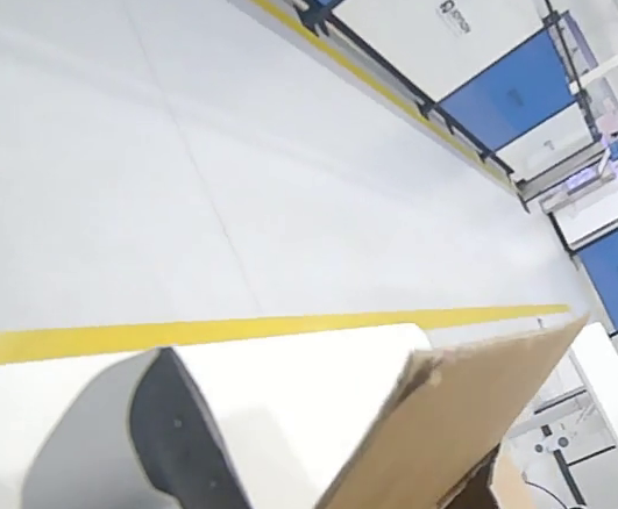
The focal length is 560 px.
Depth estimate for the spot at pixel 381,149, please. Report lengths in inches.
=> Approximately 120.0 in.
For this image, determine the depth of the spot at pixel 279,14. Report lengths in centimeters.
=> Approximately 283.2 cm.
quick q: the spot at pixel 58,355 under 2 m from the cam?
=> Yes.
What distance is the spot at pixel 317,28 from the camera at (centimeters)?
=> Approximately 304.3 cm.
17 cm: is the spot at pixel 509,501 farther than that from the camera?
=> Yes.
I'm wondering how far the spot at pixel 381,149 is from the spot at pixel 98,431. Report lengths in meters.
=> Approximately 3.042 m.
